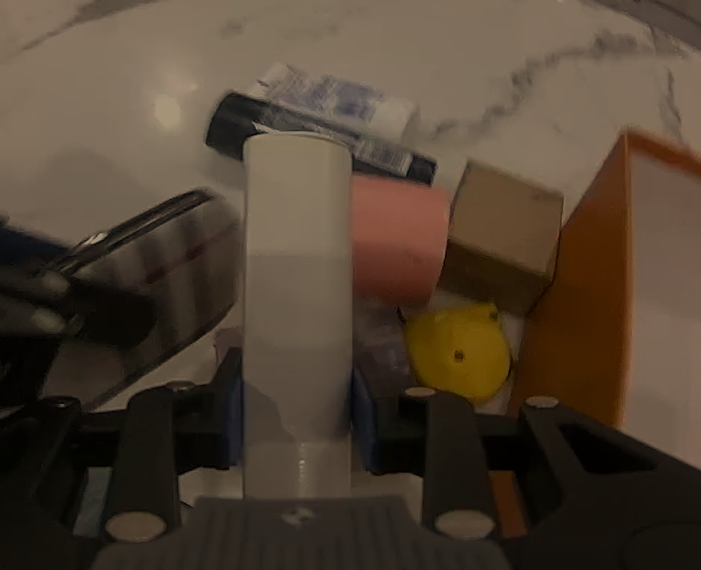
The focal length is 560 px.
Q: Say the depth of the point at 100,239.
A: 0.16m
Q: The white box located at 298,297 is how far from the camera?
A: 0.12m
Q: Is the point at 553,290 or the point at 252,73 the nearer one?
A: the point at 553,290
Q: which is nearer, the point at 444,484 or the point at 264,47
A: the point at 444,484
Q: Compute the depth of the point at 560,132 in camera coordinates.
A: 0.39m
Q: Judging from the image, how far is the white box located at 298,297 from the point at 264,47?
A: 0.34m
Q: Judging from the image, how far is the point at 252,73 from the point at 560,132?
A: 0.23m
